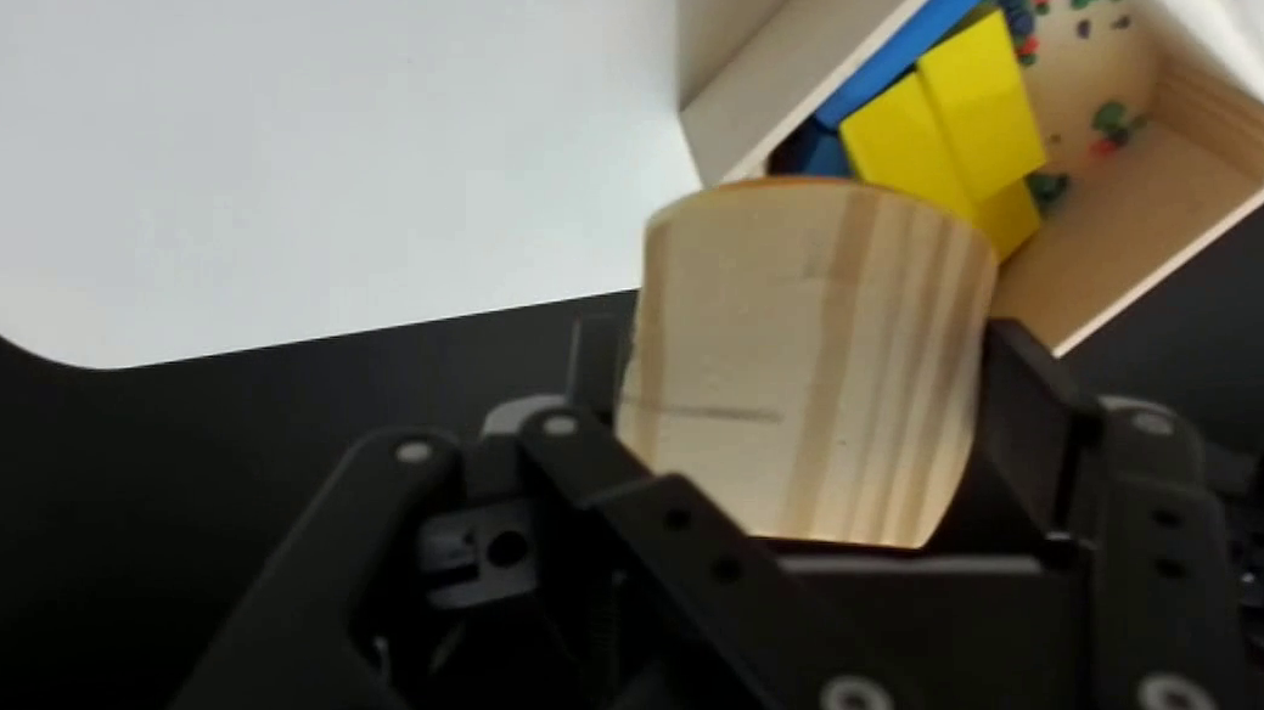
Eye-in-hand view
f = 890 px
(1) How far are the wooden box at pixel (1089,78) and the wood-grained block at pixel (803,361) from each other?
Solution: 20.8cm
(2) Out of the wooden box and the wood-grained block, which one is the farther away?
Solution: the wooden box
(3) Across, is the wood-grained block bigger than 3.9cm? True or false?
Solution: true
